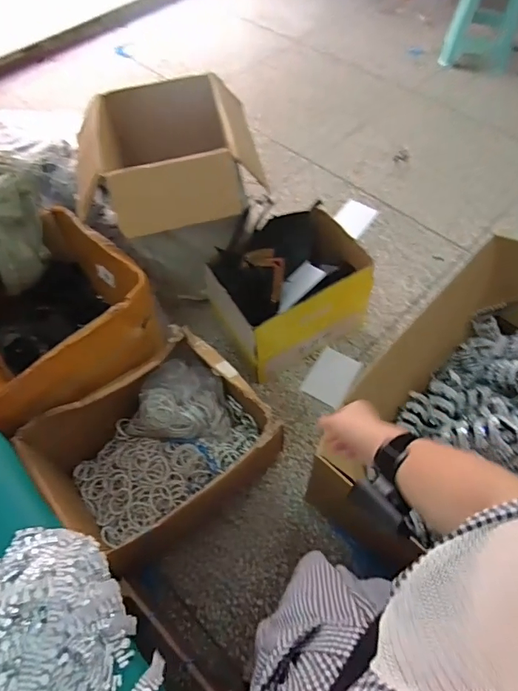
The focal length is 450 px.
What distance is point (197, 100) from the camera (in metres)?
1.960

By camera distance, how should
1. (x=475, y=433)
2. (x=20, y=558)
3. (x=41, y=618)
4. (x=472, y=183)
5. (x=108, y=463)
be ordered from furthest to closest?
(x=472, y=183), (x=108, y=463), (x=475, y=433), (x=20, y=558), (x=41, y=618)

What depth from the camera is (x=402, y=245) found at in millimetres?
1780

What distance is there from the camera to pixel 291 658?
0.402 m

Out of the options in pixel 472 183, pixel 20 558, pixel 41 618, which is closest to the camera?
pixel 41 618

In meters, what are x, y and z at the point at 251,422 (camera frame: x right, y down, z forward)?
(-0.022, 0.222, 1.300)

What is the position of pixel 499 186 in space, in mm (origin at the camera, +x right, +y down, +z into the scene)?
(993, -657, 1867)

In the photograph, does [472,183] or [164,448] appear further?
[472,183]

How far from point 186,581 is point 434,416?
0.784m

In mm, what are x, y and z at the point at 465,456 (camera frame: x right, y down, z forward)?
(180, 97, 394)

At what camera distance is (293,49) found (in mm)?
2314

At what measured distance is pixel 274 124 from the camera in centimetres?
212.1

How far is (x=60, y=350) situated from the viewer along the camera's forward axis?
1.048 meters

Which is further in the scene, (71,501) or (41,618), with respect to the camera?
(71,501)

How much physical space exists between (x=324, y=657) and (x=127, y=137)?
2.214 metres

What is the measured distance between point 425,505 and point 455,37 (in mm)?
2713

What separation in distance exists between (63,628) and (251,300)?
103.5 cm

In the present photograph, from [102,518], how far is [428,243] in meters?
1.486

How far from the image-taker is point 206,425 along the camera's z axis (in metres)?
1.224

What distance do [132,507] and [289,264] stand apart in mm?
886

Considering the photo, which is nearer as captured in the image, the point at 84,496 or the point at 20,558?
the point at 20,558

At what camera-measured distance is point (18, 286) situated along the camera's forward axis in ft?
4.258

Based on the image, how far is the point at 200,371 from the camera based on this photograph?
126.4 centimetres
